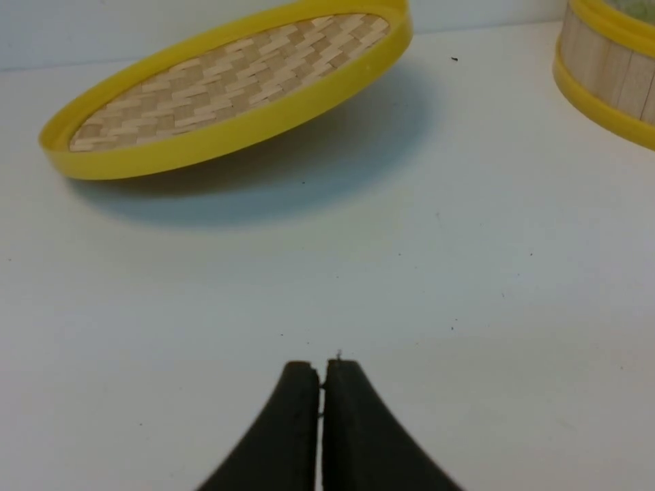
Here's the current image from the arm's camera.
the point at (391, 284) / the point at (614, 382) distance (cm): 11
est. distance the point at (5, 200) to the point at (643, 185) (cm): 39
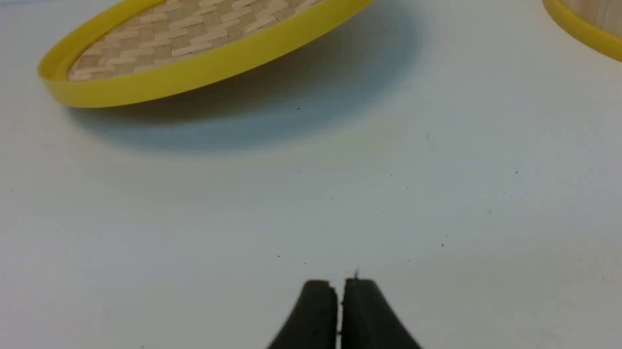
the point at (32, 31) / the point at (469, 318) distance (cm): 42
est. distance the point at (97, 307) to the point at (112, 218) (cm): 6
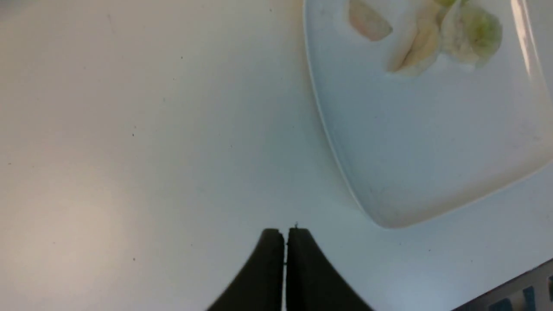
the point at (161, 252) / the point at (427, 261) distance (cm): 24
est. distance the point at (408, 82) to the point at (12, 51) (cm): 31
